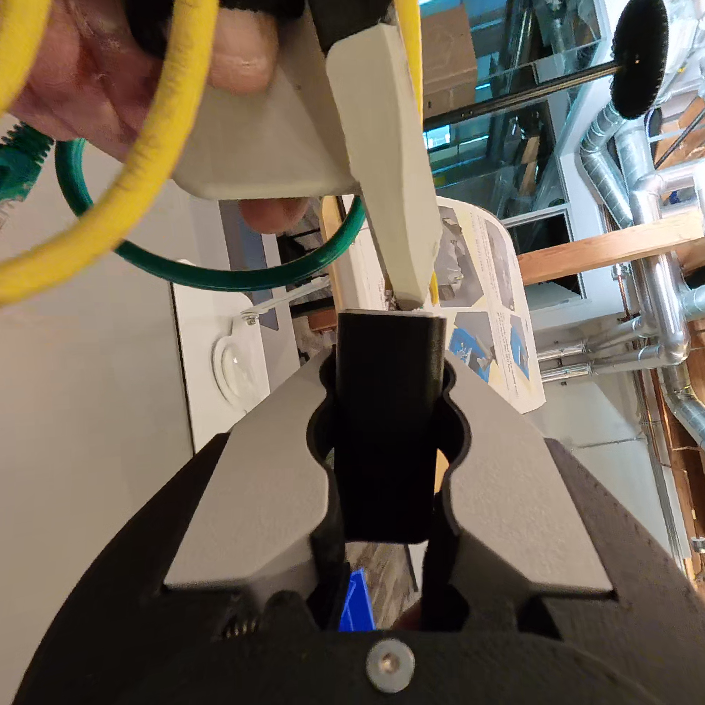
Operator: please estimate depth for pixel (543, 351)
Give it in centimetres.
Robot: Close to 426.5 cm.
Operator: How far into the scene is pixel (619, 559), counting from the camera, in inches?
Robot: Estimated at 2.3 in.
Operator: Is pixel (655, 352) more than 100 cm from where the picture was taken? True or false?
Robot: true
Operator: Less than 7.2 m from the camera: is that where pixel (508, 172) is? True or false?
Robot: true
